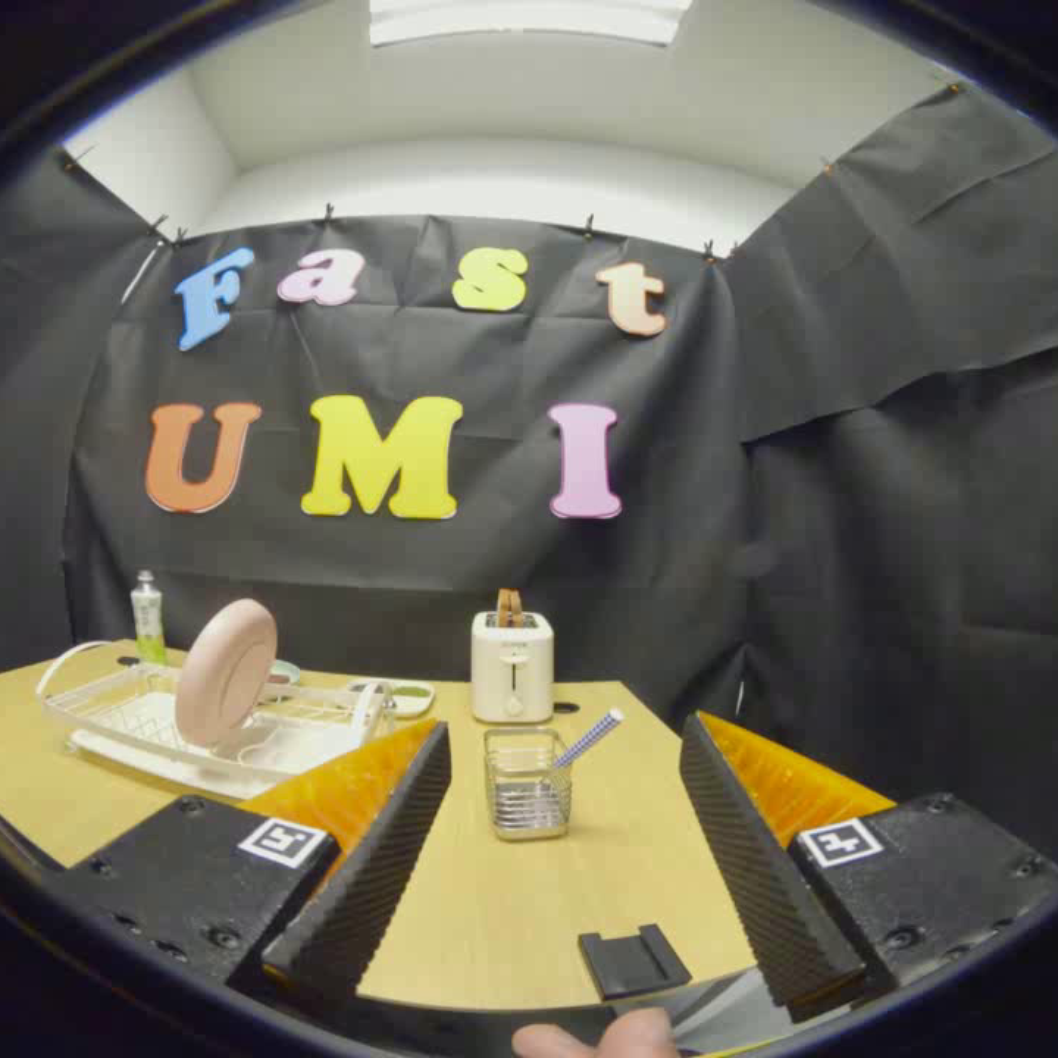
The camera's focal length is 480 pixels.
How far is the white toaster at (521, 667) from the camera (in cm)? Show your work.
True size ≈ 11.5 cm
Edges: (472, 667), (551, 667)
Apparent size = 551 - 472 = 79 px
Distance from the camera = focal length * true size / apparent size = 480 * 11.5 / 79 = 69.9 cm
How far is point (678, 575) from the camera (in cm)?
111.0
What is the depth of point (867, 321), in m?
0.688
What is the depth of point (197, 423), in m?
0.855
